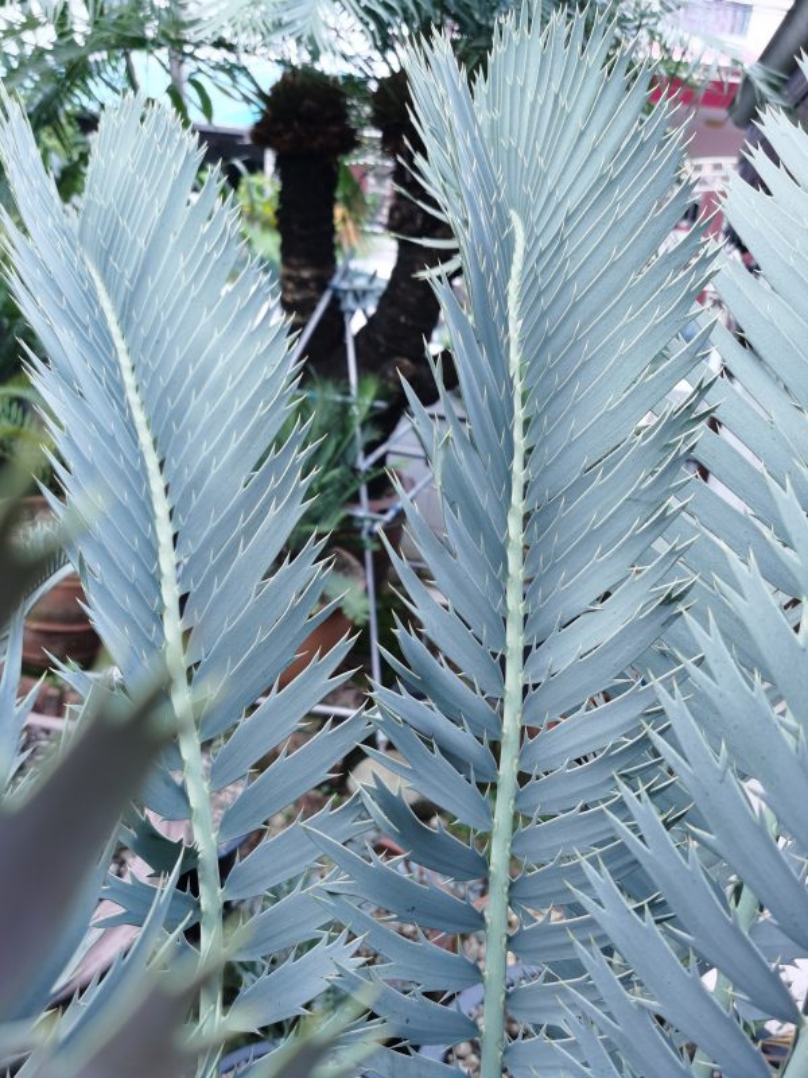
If I drew a straight line from the metal support pole located at (x=362, y=504) to the brown crown of leaf bases located at (x=306, y=116), how long would it be?
A) 1.7 m
B) 0.9 m
B
